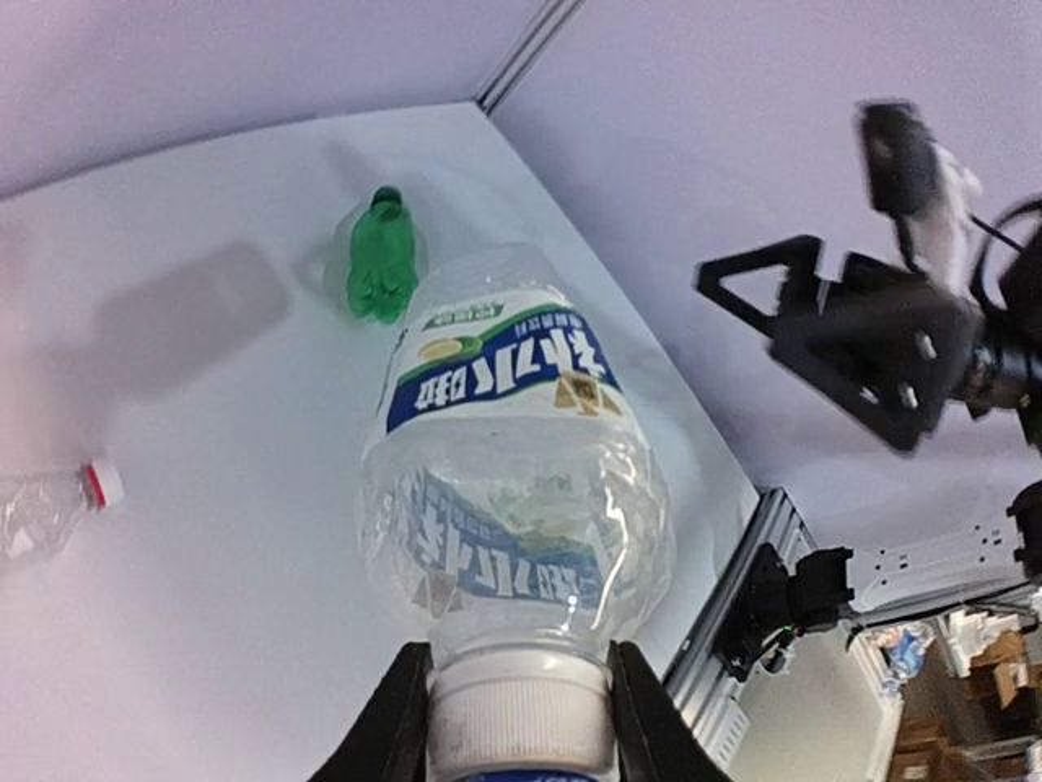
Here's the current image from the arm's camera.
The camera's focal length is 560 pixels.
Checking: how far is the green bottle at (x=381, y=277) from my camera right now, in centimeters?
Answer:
43.3 cm
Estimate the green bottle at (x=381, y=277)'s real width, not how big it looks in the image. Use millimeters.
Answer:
55 mm
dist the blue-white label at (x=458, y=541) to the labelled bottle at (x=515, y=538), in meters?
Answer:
0.010 m
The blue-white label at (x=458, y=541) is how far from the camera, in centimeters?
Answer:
9.6 cm
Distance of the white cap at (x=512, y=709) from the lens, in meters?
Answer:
0.068 m
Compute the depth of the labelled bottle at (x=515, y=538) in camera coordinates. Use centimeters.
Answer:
9.5 cm
